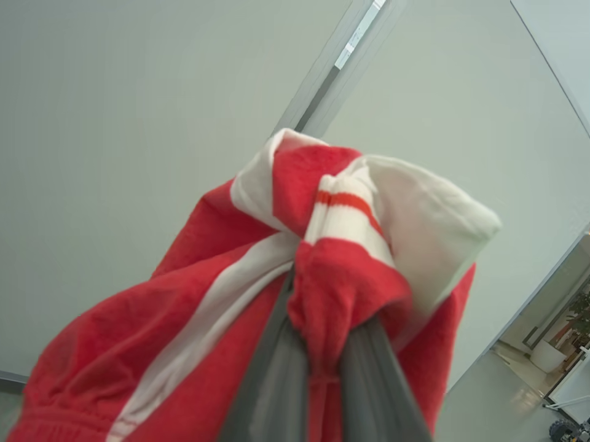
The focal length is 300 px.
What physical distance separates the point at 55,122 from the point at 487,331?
1.26m

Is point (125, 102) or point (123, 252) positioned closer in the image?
point (125, 102)

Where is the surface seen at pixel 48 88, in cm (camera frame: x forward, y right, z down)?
(43.6, -35.3, -19.1)

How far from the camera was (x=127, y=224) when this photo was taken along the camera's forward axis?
54.3 cm

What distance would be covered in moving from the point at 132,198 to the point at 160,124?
0.14 meters

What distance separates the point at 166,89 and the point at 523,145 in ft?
2.61

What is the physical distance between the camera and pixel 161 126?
0.49 m

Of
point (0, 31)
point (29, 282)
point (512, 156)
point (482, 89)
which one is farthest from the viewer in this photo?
point (512, 156)

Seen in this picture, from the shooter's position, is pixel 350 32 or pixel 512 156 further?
pixel 512 156

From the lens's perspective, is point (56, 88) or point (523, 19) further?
point (523, 19)

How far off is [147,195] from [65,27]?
0.850 feet

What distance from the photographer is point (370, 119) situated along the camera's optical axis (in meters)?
0.58

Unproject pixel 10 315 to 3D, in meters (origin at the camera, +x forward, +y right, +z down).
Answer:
(0.545, -0.509, 0.169)

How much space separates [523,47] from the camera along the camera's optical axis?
1.932 ft

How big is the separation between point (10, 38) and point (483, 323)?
4.256ft

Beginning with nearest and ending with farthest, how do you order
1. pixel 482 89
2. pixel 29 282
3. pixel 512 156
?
pixel 29 282 < pixel 482 89 < pixel 512 156

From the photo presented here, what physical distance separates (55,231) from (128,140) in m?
0.20

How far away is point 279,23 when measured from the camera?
47.1 centimetres

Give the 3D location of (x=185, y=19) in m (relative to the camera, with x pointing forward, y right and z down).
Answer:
(0.439, -0.160, -0.295)

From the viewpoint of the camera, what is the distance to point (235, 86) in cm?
49.5

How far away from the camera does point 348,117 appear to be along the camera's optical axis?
22.40 inches

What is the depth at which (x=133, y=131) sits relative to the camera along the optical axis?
1.600 ft

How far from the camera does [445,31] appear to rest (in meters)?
0.55
